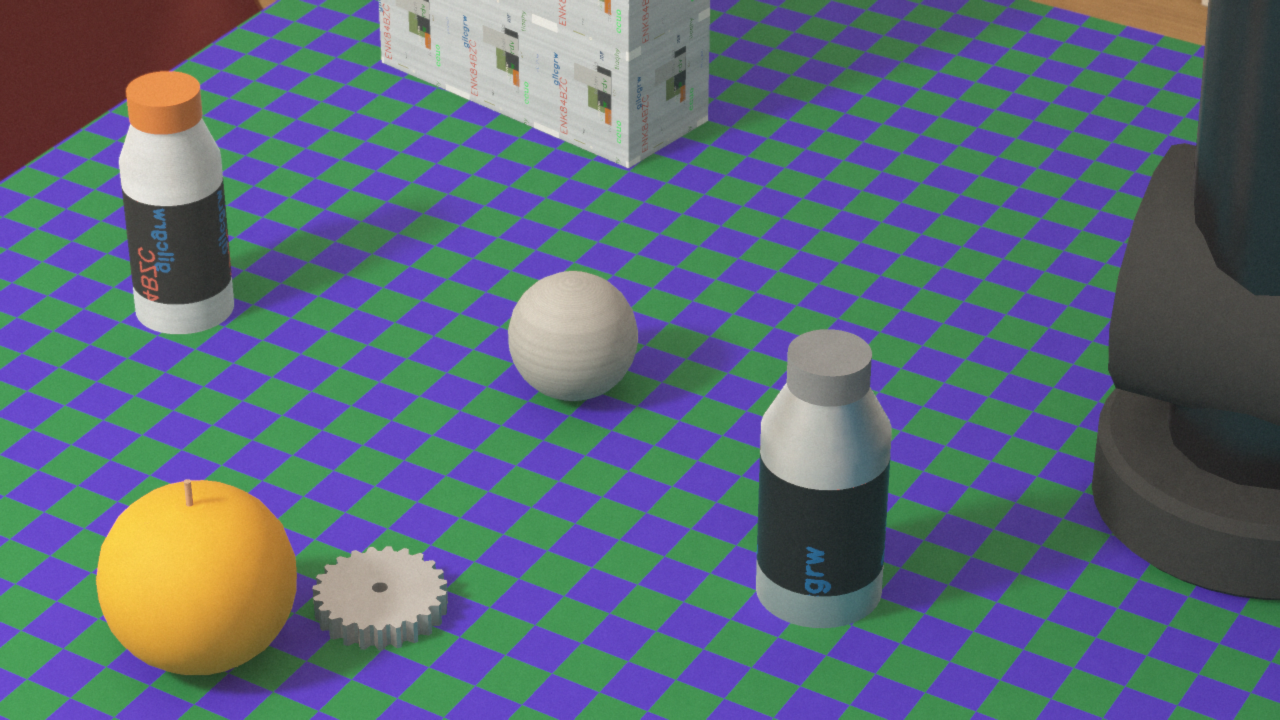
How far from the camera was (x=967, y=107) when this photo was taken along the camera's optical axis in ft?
4.642

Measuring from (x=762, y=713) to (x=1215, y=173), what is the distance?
0.820 ft

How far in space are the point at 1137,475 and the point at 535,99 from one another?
1.313 ft

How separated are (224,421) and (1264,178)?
0.433 metres

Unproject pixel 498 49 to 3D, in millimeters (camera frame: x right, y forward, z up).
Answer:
(-67, 1388, 146)

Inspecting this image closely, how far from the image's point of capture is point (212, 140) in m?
1.223

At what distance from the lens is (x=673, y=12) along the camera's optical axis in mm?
1346

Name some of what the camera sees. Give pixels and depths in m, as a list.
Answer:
- gear (380, 598): 1.087 m

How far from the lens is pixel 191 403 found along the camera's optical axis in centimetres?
120.8

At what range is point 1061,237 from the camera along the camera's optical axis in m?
1.317

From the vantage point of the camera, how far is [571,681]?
106.3 centimetres

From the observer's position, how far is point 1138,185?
1355 mm

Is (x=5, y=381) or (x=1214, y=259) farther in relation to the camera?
(x=5, y=381)

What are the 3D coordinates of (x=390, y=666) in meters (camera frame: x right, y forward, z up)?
(-0.091, 1.070, -0.111)

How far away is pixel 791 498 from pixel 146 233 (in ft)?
1.063

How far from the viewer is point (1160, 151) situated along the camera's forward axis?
4.529 feet

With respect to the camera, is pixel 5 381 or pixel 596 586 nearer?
pixel 596 586

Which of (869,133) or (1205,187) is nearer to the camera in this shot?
(1205,187)
